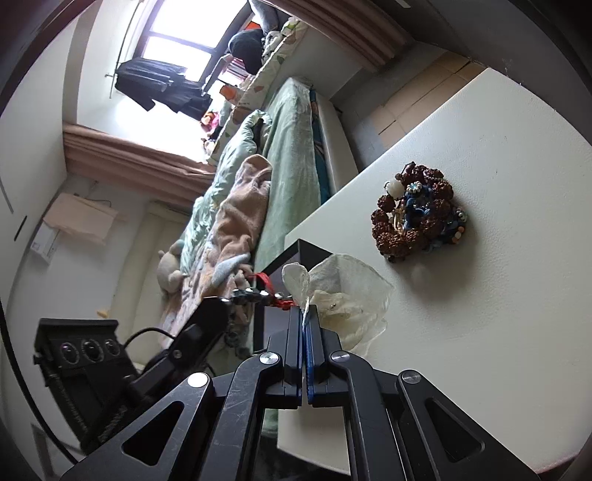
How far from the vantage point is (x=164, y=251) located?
209.9cm

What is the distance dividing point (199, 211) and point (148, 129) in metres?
1.422

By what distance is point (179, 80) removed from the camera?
1490 millimetres

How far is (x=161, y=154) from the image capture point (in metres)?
1.665

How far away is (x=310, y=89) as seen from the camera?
46.29 inches

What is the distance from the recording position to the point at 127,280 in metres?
1.748

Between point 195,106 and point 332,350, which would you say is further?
point 195,106

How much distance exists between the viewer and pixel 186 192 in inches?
79.95

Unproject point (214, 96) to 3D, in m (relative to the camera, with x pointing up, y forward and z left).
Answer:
(1.711, 1.908, 0.923)

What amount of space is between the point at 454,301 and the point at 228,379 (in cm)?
16.0

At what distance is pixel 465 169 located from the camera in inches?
6.14

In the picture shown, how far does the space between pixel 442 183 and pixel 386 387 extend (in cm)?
15.9

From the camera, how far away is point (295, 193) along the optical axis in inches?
20.41

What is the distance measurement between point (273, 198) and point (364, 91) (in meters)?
1.251

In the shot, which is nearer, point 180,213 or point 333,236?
point 333,236

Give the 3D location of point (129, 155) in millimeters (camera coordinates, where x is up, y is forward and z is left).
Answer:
(911, 1520, 1566)

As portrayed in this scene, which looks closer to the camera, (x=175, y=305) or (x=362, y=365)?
(x=362, y=365)
